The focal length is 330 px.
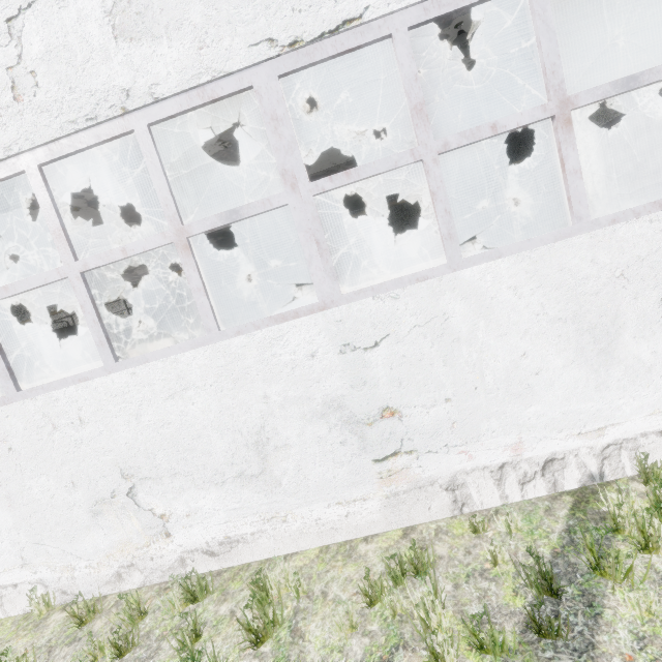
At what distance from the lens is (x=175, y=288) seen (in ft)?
72.6

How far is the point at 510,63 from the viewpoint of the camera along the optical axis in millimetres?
8477

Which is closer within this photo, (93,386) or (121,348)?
(93,386)

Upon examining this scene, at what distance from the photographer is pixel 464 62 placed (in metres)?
7.79

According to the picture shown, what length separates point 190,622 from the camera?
11.4 feet

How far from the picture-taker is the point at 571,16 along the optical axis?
7.22m

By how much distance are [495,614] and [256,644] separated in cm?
211

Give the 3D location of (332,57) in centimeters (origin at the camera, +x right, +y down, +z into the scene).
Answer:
(2, -268, 324)

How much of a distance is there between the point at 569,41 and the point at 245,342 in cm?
1112

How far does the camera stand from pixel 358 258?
21.2 meters

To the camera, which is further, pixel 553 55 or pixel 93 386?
pixel 93 386

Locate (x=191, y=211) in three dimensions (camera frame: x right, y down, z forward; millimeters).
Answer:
(-5129, -4405, 12203)

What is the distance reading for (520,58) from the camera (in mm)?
8375

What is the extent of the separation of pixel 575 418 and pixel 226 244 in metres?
19.2

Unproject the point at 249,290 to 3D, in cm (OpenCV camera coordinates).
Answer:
(-249, -125, 1013)

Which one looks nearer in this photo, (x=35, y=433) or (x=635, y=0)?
(x=35, y=433)

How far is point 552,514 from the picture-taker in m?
3.46

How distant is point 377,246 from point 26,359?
17606 mm

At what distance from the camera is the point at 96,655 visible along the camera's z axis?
3.44 metres

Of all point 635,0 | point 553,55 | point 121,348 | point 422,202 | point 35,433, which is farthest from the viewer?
point 422,202

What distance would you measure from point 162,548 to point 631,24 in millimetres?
14835

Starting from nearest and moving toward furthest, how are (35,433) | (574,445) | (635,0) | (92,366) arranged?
(574,445) → (35,433) → (635,0) → (92,366)

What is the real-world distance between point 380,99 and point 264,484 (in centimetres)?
902
